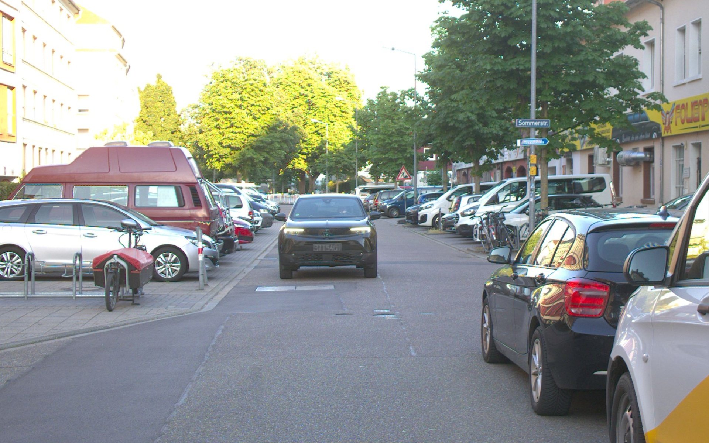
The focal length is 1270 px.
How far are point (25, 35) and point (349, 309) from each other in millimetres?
51279

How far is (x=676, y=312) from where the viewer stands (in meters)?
5.36

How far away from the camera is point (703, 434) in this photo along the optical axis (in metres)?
5.00

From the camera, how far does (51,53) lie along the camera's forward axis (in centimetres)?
7178

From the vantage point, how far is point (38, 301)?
18.2 metres

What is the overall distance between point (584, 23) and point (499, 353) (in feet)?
70.1

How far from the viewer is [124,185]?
81.5 feet

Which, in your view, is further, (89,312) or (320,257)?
(320,257)

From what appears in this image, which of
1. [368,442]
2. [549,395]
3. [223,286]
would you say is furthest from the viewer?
[223,286]

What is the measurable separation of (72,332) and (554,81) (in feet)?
68.8

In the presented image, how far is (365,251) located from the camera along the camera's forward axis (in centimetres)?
2232

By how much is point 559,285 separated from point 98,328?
801 centimetres

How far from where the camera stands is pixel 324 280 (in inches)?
877

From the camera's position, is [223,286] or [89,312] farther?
[223,286]

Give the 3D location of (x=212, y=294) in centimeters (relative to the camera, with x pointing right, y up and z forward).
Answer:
(-215, -118, 1939)

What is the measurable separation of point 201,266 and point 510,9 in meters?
13.4

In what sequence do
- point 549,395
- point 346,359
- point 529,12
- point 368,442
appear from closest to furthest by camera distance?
point 368,442
point 549,395
point 346,359
point 529,12

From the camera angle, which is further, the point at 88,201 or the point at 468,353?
the point at 88,201

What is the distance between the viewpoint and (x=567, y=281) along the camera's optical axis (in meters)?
8.52

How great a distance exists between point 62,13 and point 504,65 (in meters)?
49.1

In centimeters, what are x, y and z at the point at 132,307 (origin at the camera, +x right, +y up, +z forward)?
(-299, -122, 1720)

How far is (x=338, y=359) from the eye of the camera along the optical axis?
11881 mm

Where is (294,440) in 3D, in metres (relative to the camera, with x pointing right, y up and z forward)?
(-0.36, -1.40, 7.96)
